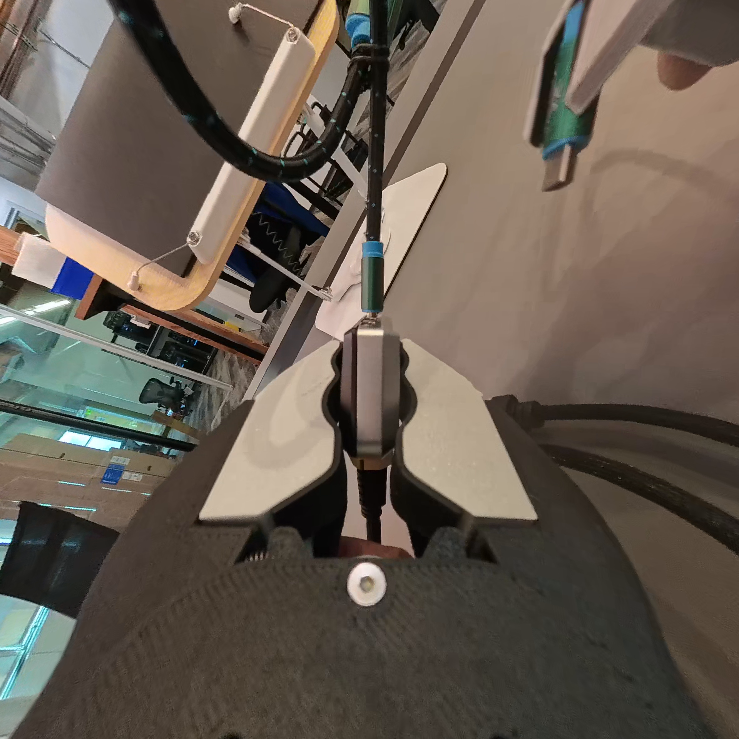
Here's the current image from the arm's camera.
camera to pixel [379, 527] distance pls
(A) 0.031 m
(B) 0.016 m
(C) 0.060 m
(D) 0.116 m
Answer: D
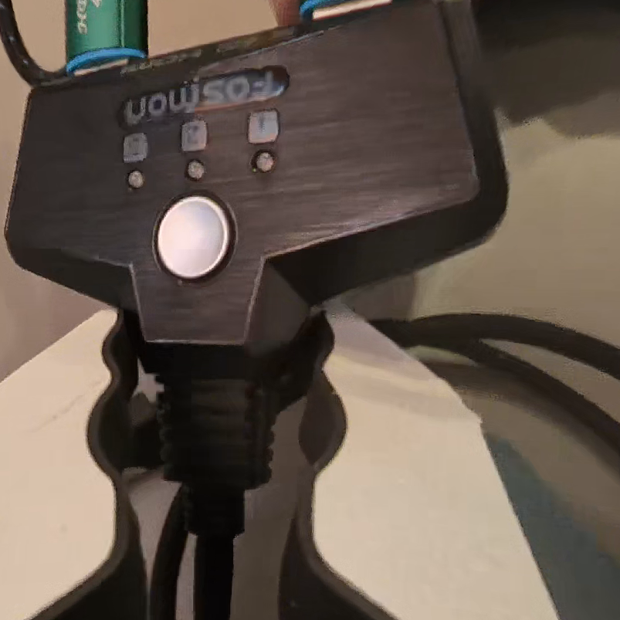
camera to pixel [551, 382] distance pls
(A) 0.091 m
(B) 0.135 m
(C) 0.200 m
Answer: C
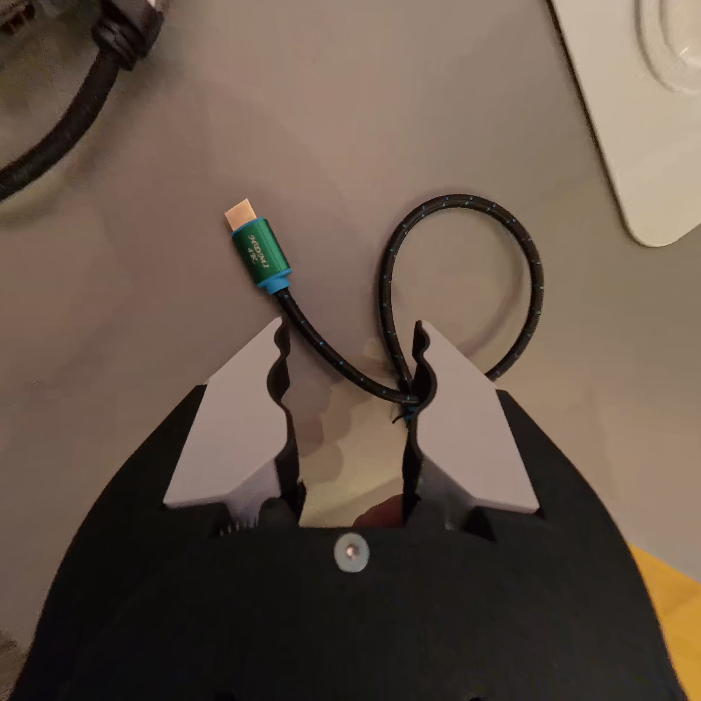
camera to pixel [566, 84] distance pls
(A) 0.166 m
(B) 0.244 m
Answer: A
